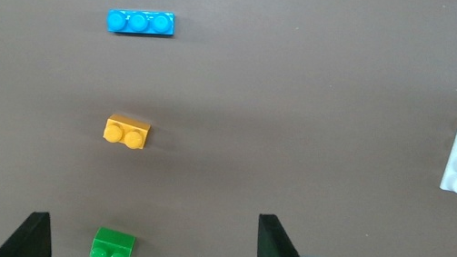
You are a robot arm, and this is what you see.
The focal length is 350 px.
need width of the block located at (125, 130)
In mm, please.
40 millimeters
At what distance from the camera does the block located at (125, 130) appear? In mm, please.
526 millimeters
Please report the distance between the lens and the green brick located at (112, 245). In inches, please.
21.9 inches
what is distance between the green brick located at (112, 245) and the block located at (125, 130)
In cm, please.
19.1 centimeters
